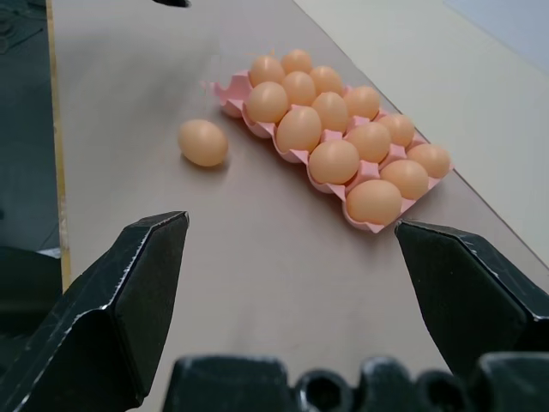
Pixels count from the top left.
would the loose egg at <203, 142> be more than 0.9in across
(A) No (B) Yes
(B) Yes

